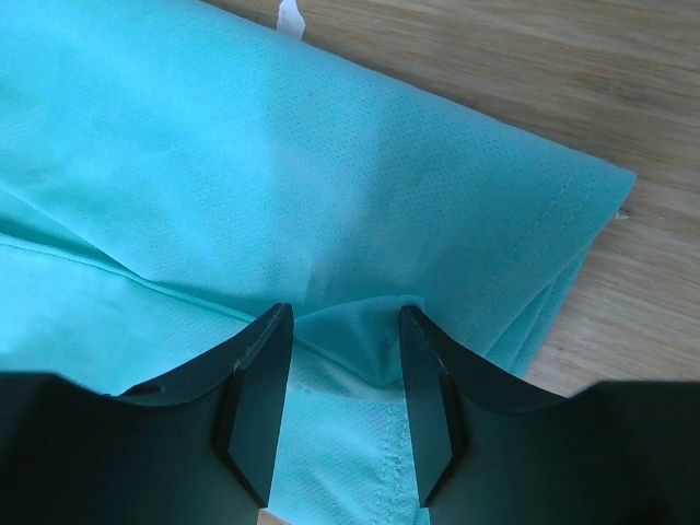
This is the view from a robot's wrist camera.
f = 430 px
(1) Estimate how far the cloth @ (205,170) sits to the left or right of the gripper tips.
Solution: Left: 0.050 m
(2) Give me the range from the camera to the cloth.
Solution: 0.154 m
